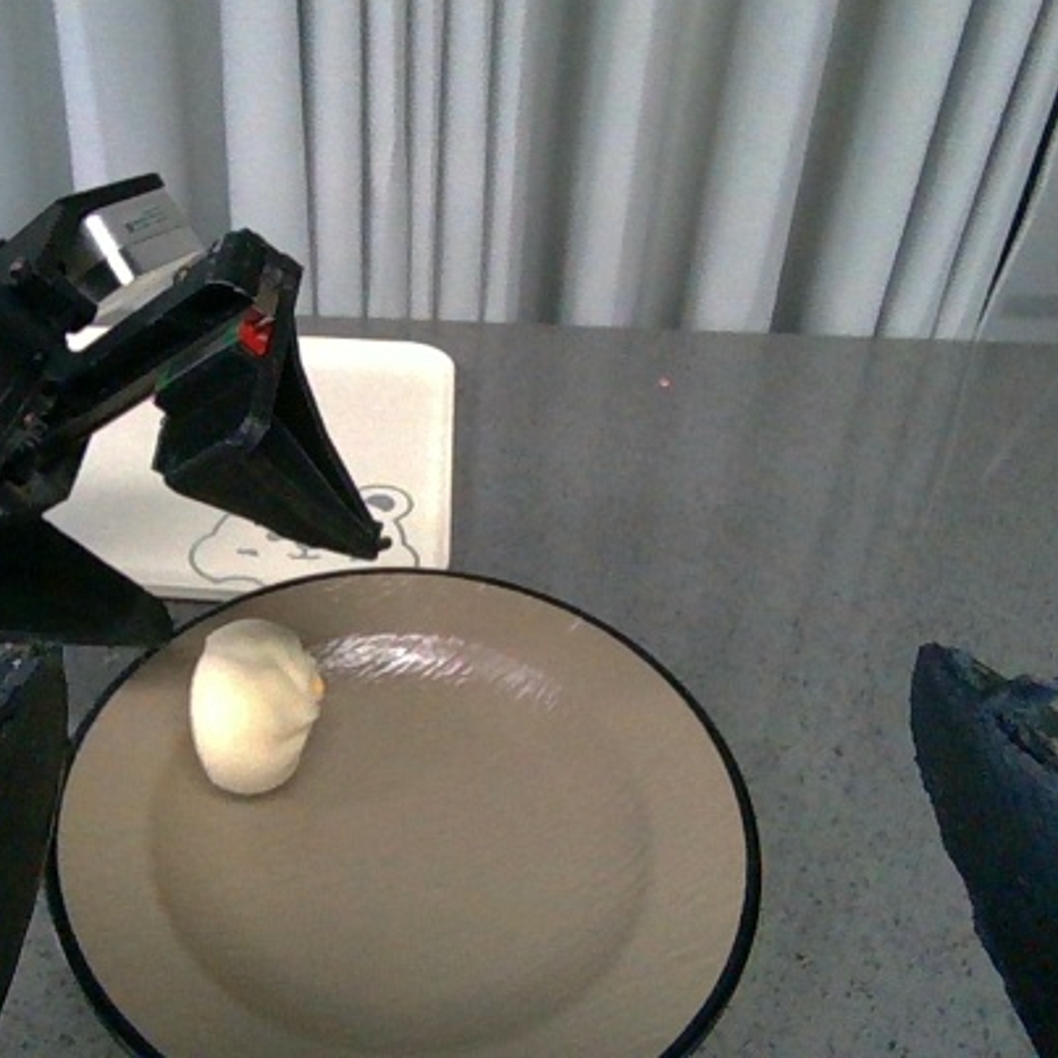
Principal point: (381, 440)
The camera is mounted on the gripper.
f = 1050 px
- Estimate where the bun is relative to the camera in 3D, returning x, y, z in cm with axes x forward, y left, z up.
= (35.0, 4.2, -8.9)
